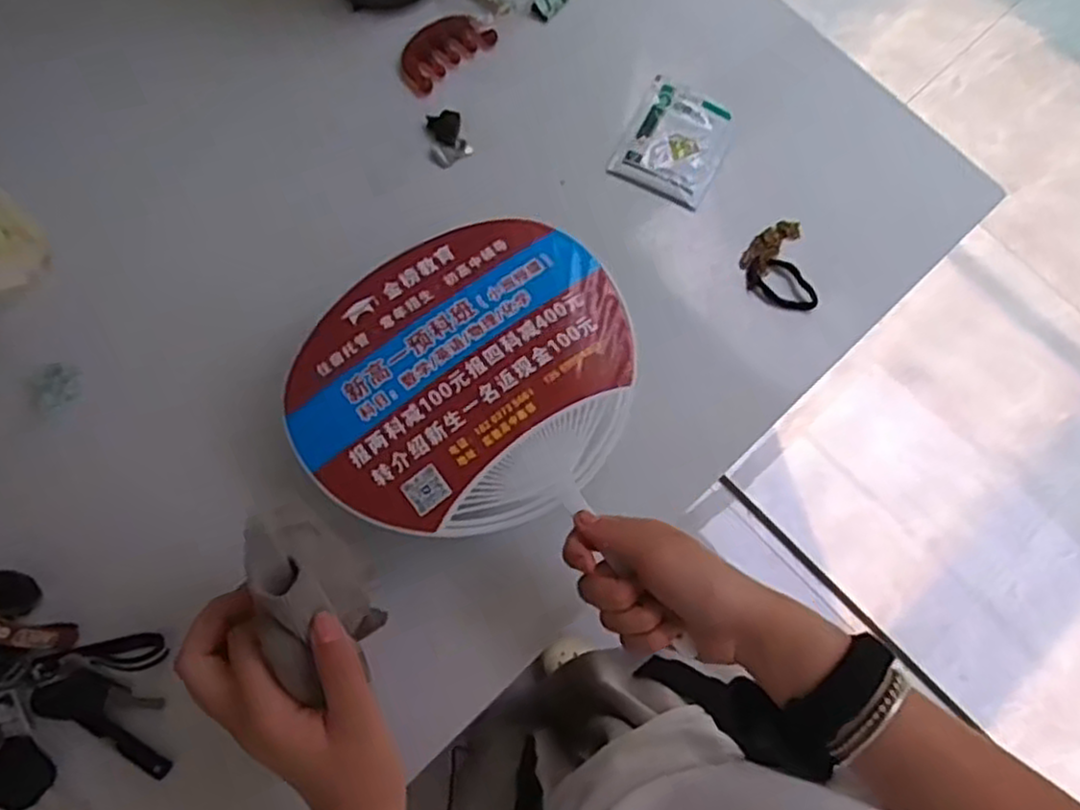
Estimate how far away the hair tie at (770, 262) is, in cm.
57.1
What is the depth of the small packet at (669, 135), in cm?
59.0
